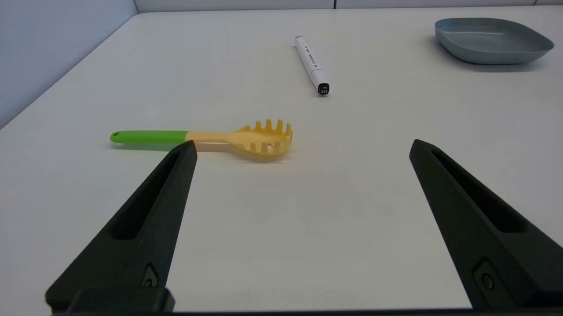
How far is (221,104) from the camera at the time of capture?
0.320 meters

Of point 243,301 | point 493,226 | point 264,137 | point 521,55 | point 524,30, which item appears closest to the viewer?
point 493,226

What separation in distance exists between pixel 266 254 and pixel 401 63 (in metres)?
0.331

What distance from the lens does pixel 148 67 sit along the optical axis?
0.392 m

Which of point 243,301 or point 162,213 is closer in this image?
point 162,213

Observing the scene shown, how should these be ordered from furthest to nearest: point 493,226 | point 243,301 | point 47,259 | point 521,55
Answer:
1. point 521,55
2. point 47,259
3. point 243,301
4. point 493,226

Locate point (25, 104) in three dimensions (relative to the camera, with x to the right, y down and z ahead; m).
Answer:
(-0.302, -0.067, 0.326)

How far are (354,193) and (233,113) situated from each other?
6.24 inches

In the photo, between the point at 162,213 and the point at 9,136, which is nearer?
the point at 162,213

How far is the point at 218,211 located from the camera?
212mm

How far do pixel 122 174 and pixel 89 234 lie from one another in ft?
0.192

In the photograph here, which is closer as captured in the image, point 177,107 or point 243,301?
point 243,301

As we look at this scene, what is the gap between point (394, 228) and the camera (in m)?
0.198

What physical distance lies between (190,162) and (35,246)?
0.166m

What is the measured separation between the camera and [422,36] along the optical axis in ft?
1.518

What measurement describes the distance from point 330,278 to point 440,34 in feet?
1.316

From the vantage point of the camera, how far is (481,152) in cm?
25.4

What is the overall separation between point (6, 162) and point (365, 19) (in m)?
0.555

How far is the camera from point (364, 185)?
22.8 centimetres

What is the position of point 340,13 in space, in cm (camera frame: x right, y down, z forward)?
(10.8, -29.4, 55.8)

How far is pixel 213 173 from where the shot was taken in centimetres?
24.1

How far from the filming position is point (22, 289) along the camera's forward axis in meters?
0.172

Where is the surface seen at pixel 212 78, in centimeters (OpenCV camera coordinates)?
(-9.5, -10.7, 36.5)
